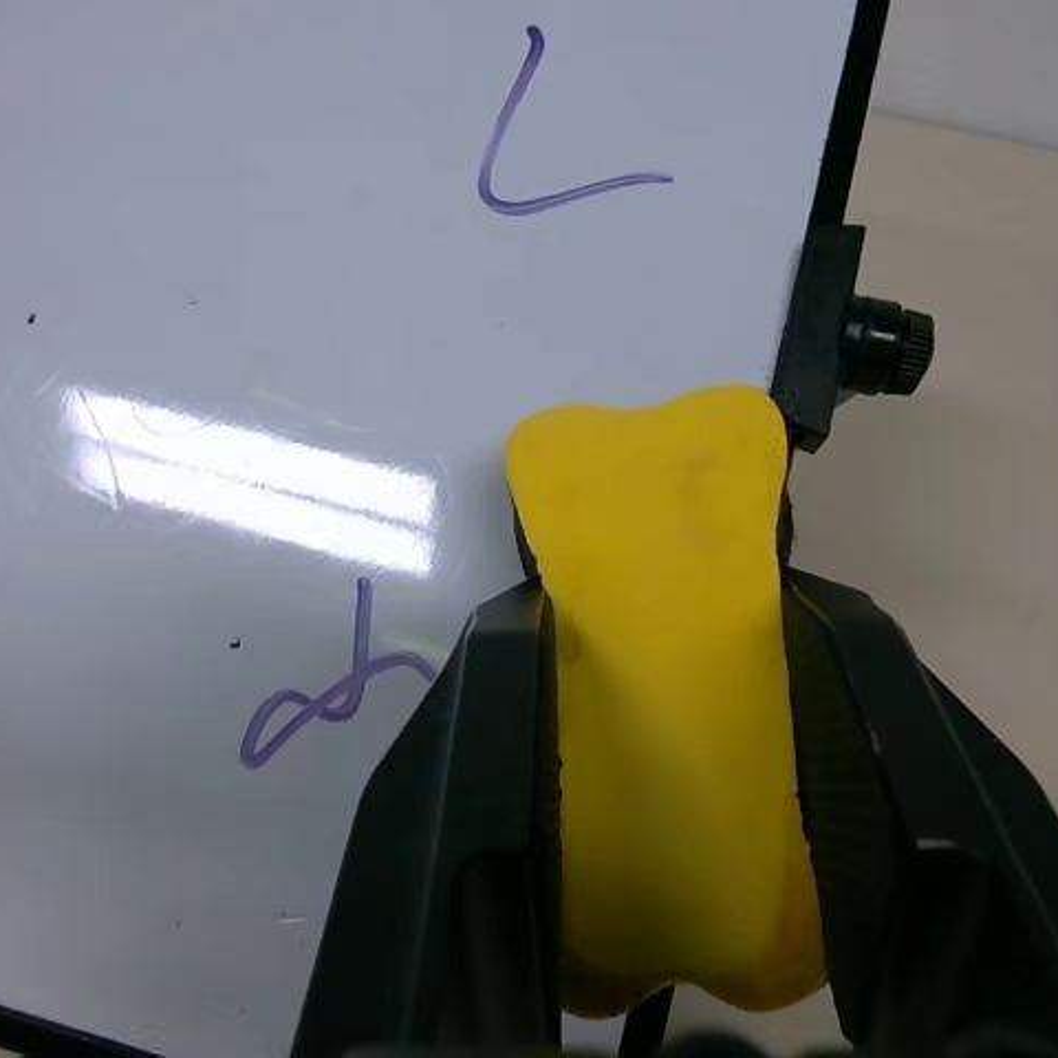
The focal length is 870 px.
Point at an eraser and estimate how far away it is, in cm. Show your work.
Pixel: (675, 664)
Opposite edges: (642, 409), (690, 984)
Size in pixels = √((690 - 642)² + (984 - 409)²) = 577 px
Actual size ≈ 6.4 cm
Distance = focal length × actual size / size in pixels = 870 × 6.4 / 577 = 9.6 cm
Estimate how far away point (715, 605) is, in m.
0.094
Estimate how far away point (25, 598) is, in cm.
11.3
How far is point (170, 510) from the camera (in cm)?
11.7
